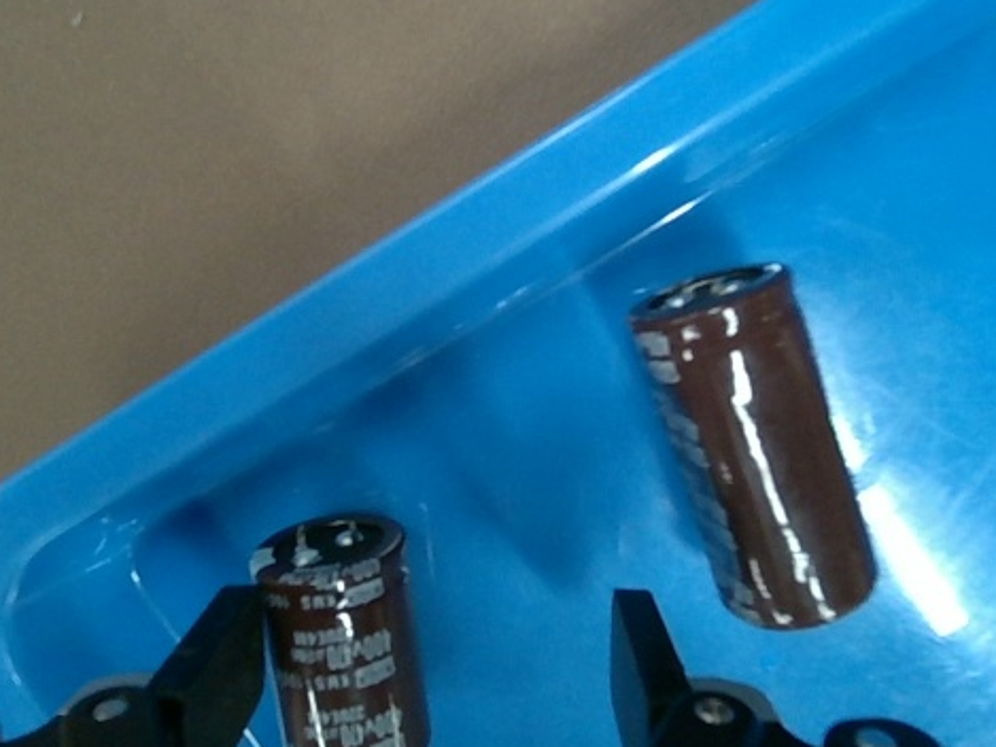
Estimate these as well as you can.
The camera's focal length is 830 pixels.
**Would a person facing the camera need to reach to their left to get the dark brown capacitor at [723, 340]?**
yes

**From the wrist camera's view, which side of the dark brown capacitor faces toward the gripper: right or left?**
left

